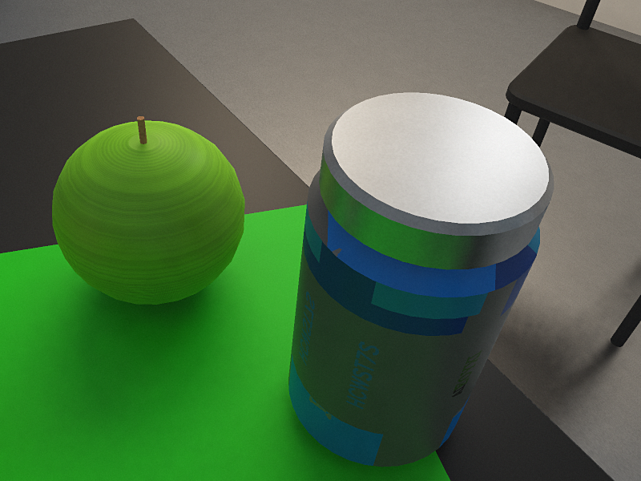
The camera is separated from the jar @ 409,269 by 15 centimetres.
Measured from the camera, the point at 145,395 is 23 centimetres away.
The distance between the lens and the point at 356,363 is 17 centimetres.
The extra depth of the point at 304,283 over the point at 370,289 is 3 centimetres.
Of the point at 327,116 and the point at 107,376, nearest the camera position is the point at 107,376.
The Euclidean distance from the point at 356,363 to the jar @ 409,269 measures 4 centimetres.
